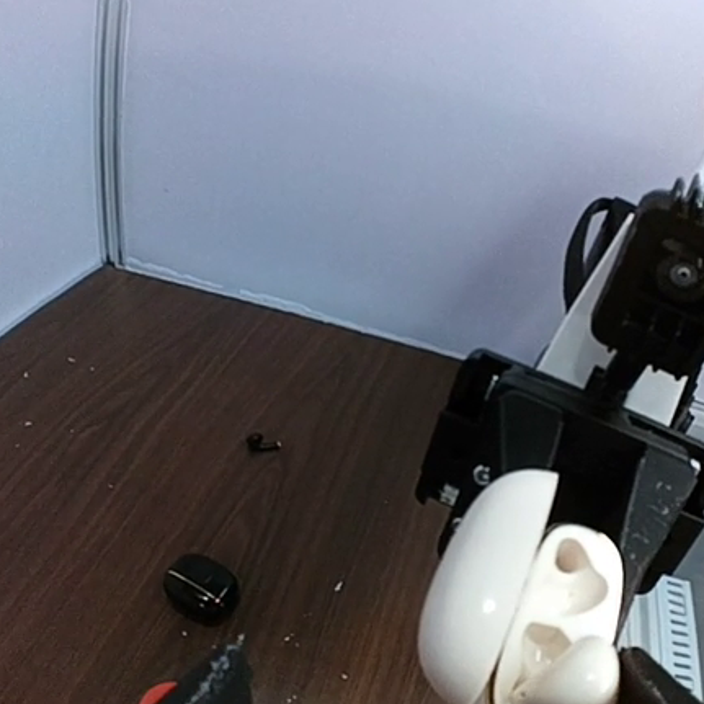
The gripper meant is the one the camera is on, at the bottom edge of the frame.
Q: lateral offset of the black case @ (198, 587) from the end effector's fingertips. Report lengths in millimetres. Use signs: + is right. Answer: -164
Quick sanity check: is the black earbud @ (263, 443) closer than 230 millimetres to the end effector tips? Answer: no
How far forward must the end effector still travel before its fingertips come level with the black case @ (198, 587)? Report lengths in millimetres. Answer: 202
